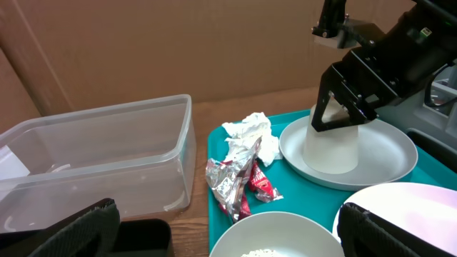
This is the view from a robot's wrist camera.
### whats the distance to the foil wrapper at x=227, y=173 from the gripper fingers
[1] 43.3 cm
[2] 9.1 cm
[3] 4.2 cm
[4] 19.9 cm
4

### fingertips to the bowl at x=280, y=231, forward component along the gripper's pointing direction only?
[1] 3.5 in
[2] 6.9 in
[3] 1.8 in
1

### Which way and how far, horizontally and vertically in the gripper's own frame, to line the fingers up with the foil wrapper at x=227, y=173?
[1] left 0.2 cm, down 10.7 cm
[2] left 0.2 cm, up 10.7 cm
1

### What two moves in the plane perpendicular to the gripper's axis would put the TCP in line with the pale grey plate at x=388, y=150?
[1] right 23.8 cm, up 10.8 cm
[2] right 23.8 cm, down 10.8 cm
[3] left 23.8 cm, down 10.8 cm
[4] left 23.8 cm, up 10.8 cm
2

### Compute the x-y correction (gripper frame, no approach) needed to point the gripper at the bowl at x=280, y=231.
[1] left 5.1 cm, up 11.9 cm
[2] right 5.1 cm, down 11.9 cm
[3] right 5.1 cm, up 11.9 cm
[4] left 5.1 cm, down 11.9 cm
2

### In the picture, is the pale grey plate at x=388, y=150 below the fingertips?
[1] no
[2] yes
1

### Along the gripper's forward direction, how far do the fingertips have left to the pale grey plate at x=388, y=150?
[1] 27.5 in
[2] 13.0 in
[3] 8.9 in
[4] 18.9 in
3

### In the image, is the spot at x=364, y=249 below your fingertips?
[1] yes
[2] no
1

